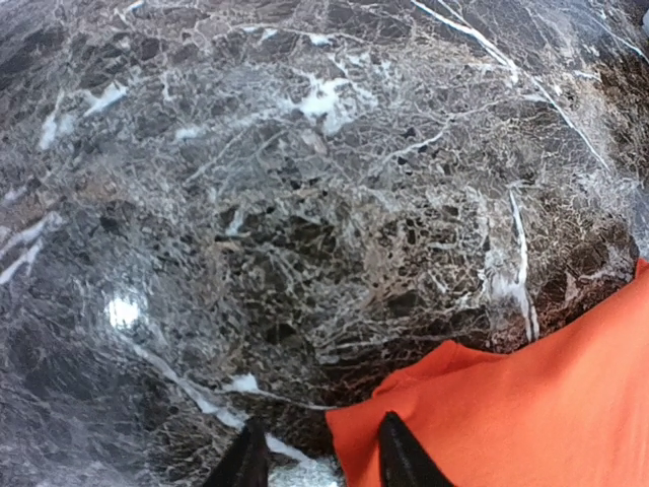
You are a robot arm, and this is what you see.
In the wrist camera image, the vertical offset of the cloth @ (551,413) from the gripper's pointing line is 13mm down.
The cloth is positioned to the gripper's right.
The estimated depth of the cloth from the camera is 101mm.
